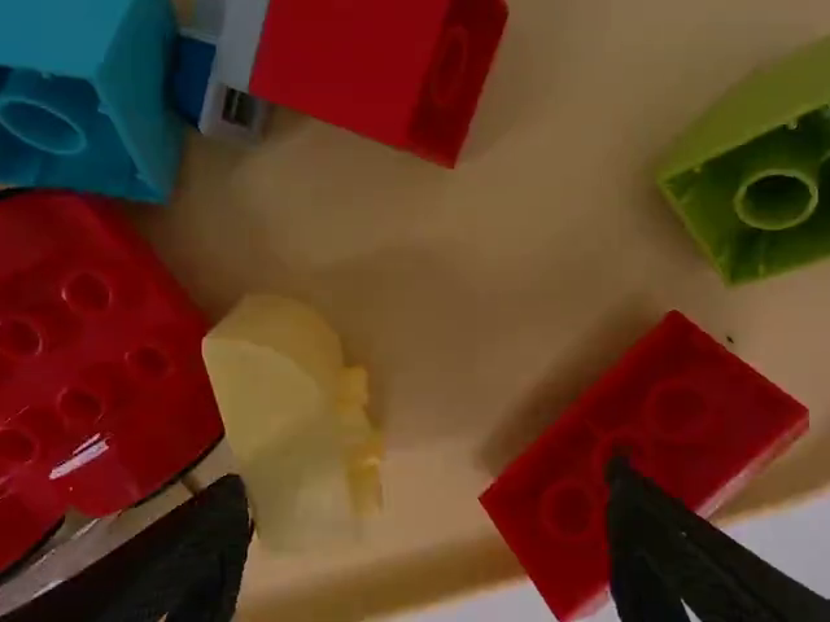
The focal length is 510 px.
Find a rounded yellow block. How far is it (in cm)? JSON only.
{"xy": [282, 421], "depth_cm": 9.3}
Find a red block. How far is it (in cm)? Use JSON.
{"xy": [655, 447], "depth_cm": 10.6}
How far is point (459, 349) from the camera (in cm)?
12.3
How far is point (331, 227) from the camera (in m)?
0.11
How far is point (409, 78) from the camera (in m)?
0.08
